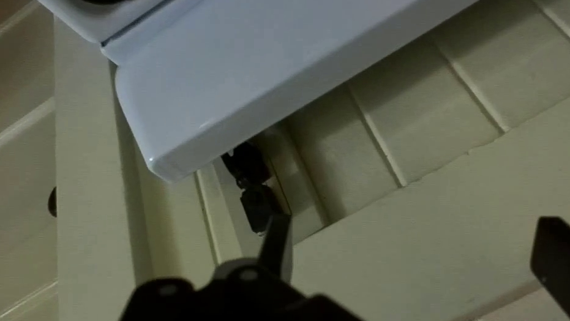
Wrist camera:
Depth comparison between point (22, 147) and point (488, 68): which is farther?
Point (22, 147)
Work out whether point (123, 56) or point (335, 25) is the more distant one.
Point (123, 56)
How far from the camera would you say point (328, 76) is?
311 millimeters
